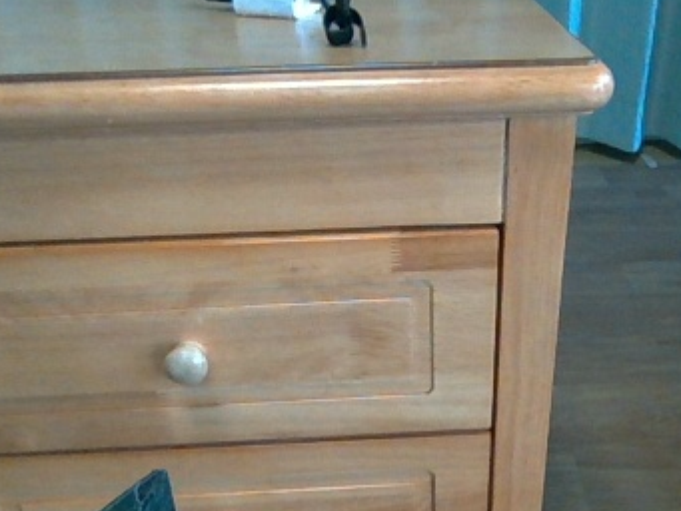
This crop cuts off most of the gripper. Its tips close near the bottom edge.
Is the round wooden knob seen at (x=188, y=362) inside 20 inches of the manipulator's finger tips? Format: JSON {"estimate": true}
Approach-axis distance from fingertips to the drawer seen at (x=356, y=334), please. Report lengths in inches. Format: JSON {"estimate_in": 13.1}
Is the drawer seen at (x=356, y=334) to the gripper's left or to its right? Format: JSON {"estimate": "left"}
